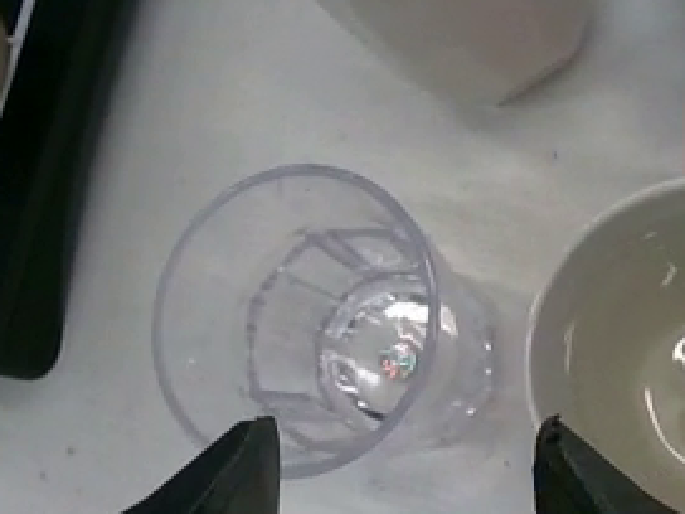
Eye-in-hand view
Query: Please report the distance between the lens and the black tray. (Unit: centimetres)
Result: about 37.8 cm
Query: Who is nearer to the camera, the spot at pixel x=512, y=437 or the spot at pixel x=124, y=81?
Result: the spot at pixel x=512, y=437
Query: How far is the spot at pixel x=13, y=217 from me, looking through this camera in centimetres?
Result: about 35.7 cm
